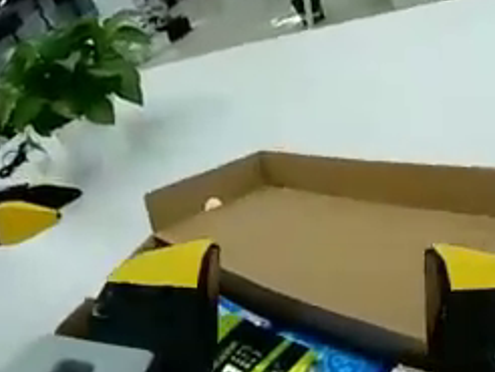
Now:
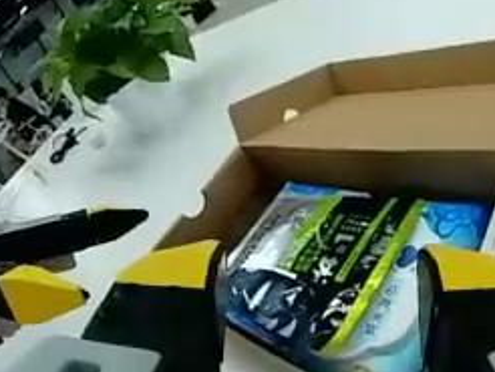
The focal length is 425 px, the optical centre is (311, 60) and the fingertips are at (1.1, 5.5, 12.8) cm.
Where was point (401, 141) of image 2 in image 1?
[308, 277]
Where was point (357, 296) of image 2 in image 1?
out of view
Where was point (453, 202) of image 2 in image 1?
[350, 354]
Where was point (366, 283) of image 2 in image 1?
out of view
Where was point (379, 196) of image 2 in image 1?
[278, 327]
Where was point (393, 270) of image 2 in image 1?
out of view
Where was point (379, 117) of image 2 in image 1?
[304, 227]
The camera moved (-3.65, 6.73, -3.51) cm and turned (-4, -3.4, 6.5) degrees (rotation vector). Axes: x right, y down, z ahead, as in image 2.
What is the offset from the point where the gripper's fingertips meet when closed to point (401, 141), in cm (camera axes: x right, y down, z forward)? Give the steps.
Match in image 1: (308, 277)
Lens distortion: too large to triangulate
Depth by eye ~ 30.4 cm
Right of the camera ~ 6.6 cm
Down from the camera ~ 6.0 cm
From the fingertips = (right, down, depth) - fingertips = (6.6, 6.0, 30.4) - (1.1, 5.5, 12.8) = (5.5, 0.5, 17.6) cm
Between the fingers? no
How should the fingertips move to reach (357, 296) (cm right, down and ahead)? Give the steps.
Match in image 1: out of view, so can't triangulate
Depth by eye ~ 21.4 cm
Right of the camera ~ 2.6 cm
Down from the camera ~ 13.5 cm
From the fingertips = (right, down, depth) - fingertips = (2.6, 13.5, 21.4) - (1.1, 5.5, 12.8) = (1.5, 8.0, 8.6) cm
Between the fingers? no
